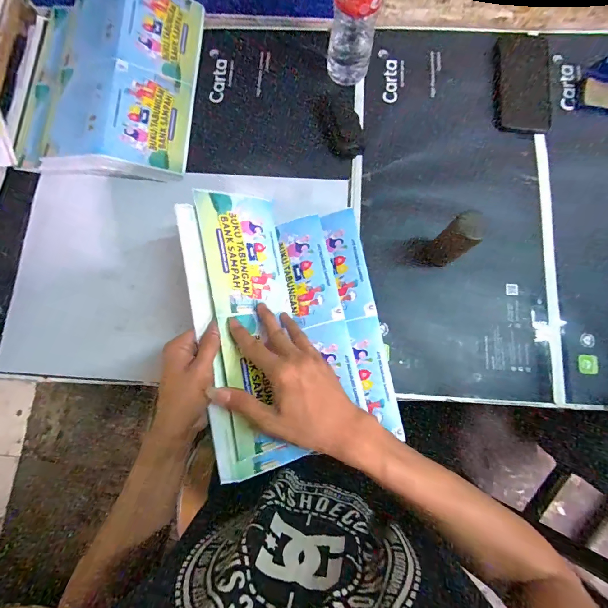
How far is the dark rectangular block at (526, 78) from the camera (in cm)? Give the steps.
Edge pixels: (522, 34), (523, 133)
Actual size ~ 16.1 cm
Apparent size = sqrt((523 - 522)**2 + (133 - 34)**2) = 99 px
Focal length ~ 330 px
Depth = focal length * actual size / apparent size = 330 * 16.1 / 99 = 53.7 cm
